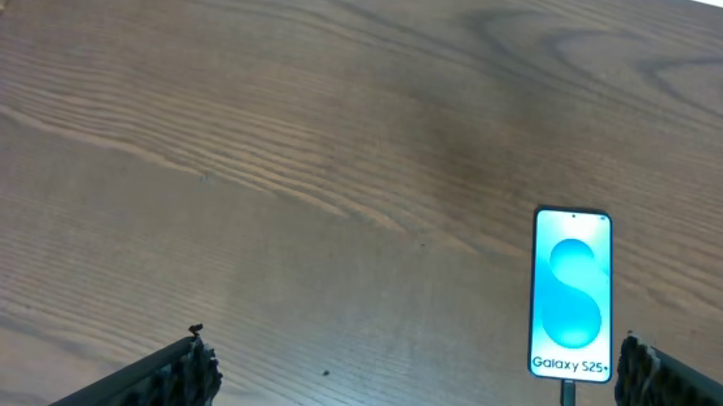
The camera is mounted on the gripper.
Question: Is the phone at x=569, y=329 located on the left relative to the gripper in this image?
a: Yes b: No
Answer: b

Question: How far to go forward till I'm level with the phone at x=569, y=329?
a: 50 centimeters b: 24 centimeters c: 221 centimeters d: 105 centimeters
Answer: b

